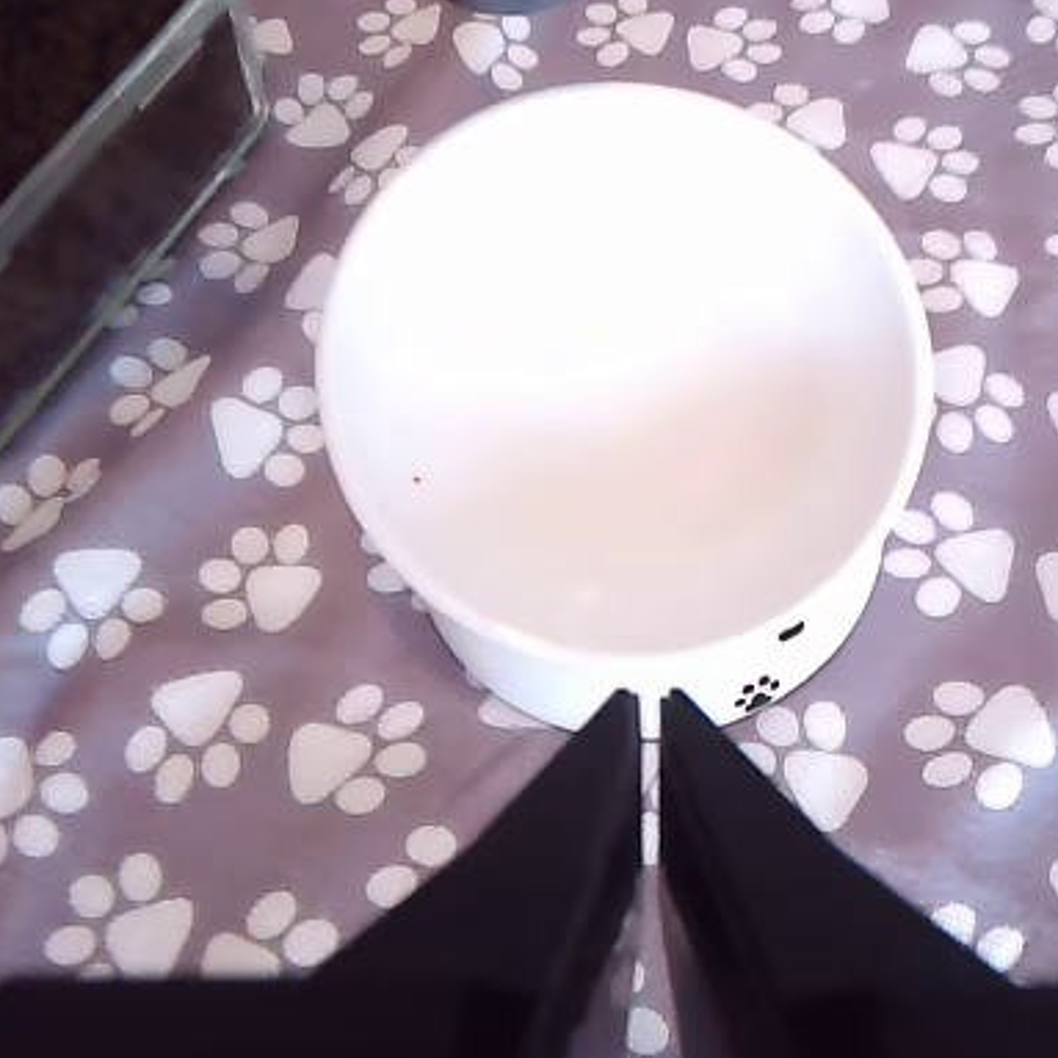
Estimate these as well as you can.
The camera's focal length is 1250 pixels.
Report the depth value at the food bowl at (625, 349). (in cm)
30.5
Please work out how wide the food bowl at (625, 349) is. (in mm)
130
